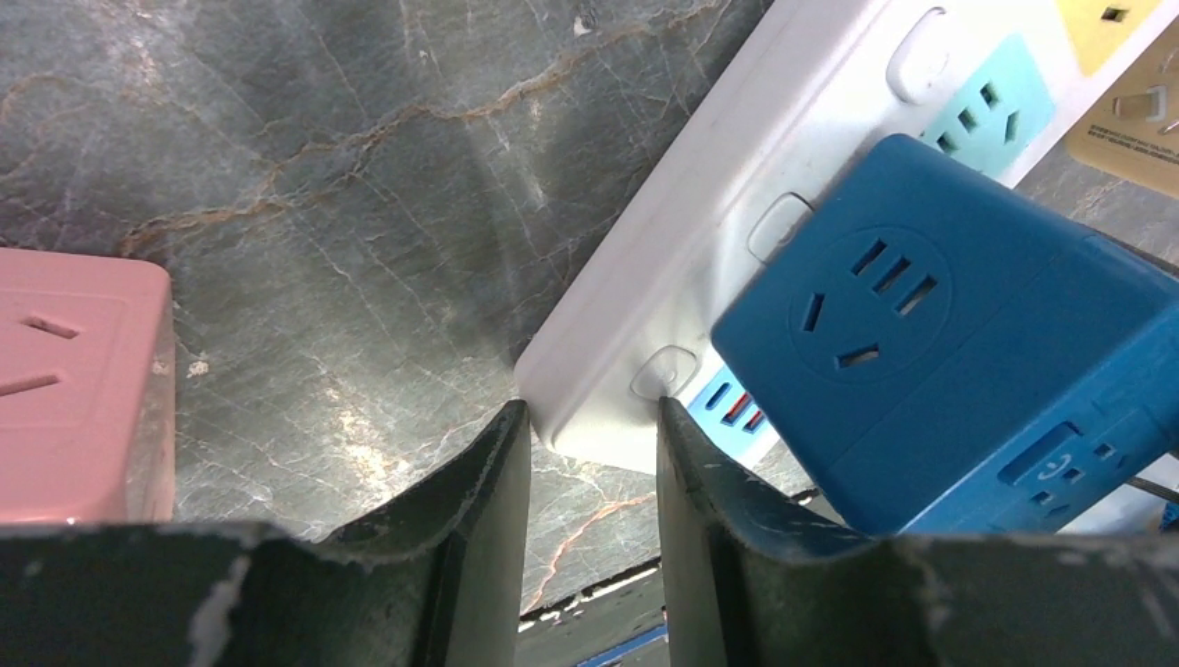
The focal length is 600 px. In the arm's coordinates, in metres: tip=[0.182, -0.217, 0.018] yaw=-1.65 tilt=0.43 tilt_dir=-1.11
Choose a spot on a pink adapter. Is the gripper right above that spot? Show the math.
Pink adapter: pixel (88, 353)
Where the gripper would land: (591, 410)
Offset right in the image ≈ -0.081 m
Offset up in the image ≈ 0.052 m
Image right, in the arm's axes = (cos(yaw), sin(yaw)) = (cos(-1.65), sin(-1.65)) = (-0.079, -0.997)
Image up, in the arm's axes = (-sin(yaw), cos(yaw)) = (0.997, -0.079)
Move = offset right · image right + offset up · image up = -0.081 · (-0.079, -0.997) + 0.052 · (0.997, -0.079) = (0.058, 0.077) m
New position = tip + move = (0.182, -0.217) + (0.058, 0.077) = (0.240, -0.140) m
Length of the move = √(0.058² + 0.077²) = 0.096 m
Lined up (within 0.02 m)? 0.096 ≥ 0.02, so no
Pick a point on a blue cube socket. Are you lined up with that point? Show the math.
Blue cube socket: pixel (947, 339)
Where the gripper would land: (591, 410)
Offset right in the image ≈ 0.047 m
Offset up in the image ≈ 0.044 m
Image right, in the arm's axes = (cos(yaw), sin(yaw)) = (cos(-1.65), sin(-1.65)) = (-0.079, -0.997)
Image up, in the arm's axes = (-sin(yaw), cos(yaw)) = (0.997, -0.079)
Move = offset right · image right + offset up · image up = 0.047 · (-0.079, -0.997) + 0.044 · (0.997, -0.079) = (0.040, -0.050) m
New position = tip + move = (0.182, -0.217) + (0.040, -0.050) = (0.222, -0.267) m
Length of the move = √(0.040² + (-0.050)²) = 0.064 m
Lined up (within 0.02 m)? 0.064 ≥ 0.02, so no
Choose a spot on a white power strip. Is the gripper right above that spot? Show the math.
White power strip: pixel (848, 70)
Where the gripper would land: (591, 410)
Offset right in the image ≈ 0.050 m
Offset up in the image ≈ 0.077 m
Image right, in the arm's axes = (cos(yaw), sin(yaw)) = (cos(-1.65), sin(-1.65)) = (-0.079, -0.997)
Image up, in the arm's axes = (-sin(yaw), cos(yaw)) = (0.997, -0.079)
Move = offset right · image right + offset up · image up = 0.050 · (-0.079, -0.997) + 0.077 · (0.997, -0.079) = (0.073, -0.056) m
New position = tip + move = (0.182, -0.217) + (0.073, -0.056) = (0.255, -0.273) m
Length of the move = √(0.073² + (-0.056)²) = 0.092 m
Lined up (within 0.02 m)? 0.092 ≥ 0.02, so no
